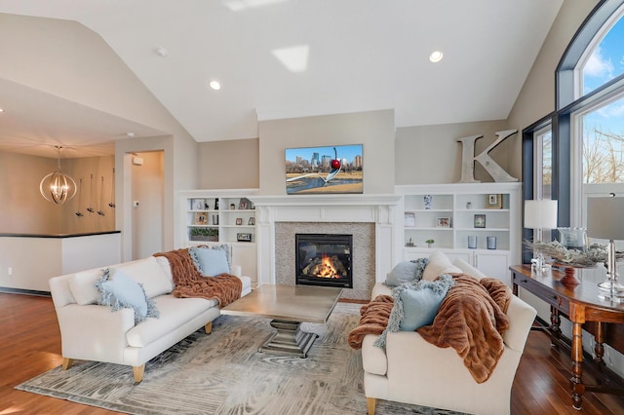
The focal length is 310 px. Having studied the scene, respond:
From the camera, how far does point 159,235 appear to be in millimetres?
6523

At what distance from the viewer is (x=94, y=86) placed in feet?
13.4

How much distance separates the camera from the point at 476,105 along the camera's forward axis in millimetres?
4578

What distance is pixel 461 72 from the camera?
4137 mm

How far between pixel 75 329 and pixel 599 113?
501 cm

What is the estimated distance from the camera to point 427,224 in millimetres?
4977

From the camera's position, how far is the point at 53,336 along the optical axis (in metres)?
3.38

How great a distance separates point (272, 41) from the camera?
397 centimetres

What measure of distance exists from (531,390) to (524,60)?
3.76 m

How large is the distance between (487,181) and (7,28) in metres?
6.23

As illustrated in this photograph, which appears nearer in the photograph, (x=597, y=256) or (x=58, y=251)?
(x=597, y=256)

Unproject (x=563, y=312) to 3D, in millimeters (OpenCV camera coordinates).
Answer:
(1821, 760, 2248)

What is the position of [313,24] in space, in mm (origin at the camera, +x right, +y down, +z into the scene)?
(17, -2183, 3701)

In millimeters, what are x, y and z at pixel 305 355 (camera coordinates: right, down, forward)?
(-58, 1352, 2836)

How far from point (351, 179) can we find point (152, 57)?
333 centimetres

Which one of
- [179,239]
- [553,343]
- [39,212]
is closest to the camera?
[553,343]

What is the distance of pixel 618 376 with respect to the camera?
2.43 metres

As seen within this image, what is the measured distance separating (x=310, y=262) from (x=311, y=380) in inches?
104

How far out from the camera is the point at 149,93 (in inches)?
197

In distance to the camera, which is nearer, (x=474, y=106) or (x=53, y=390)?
(x=53, y=390)

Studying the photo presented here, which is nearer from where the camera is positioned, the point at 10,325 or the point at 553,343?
the point at 553,343

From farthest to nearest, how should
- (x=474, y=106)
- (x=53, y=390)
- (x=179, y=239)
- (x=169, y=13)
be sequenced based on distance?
(x=179, y=239) → (x=474, y=106) → (x=169, y=13) → (x=53, y=390)

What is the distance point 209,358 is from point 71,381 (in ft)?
3.42
